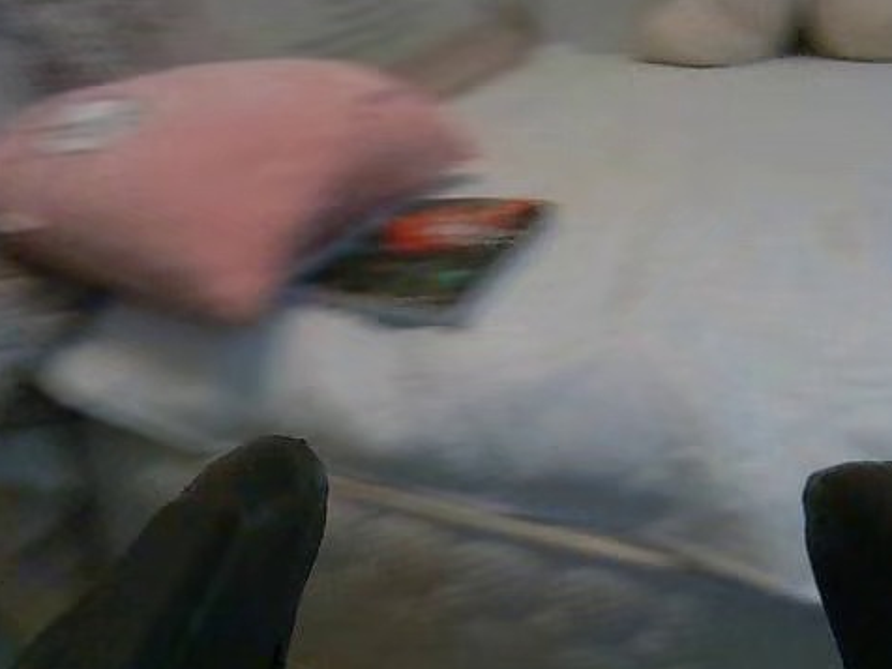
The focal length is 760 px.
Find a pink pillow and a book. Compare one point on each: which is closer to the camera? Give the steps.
Pink pillow: at (180, 190), depth ≈ 52.2 cm
Book: at (420, 267), depth ≈ 58.5 cm
Comparison: 52.2 < 58.5
Closer: pink pillow
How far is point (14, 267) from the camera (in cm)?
56.1
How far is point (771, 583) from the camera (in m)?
0.383
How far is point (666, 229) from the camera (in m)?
0.649
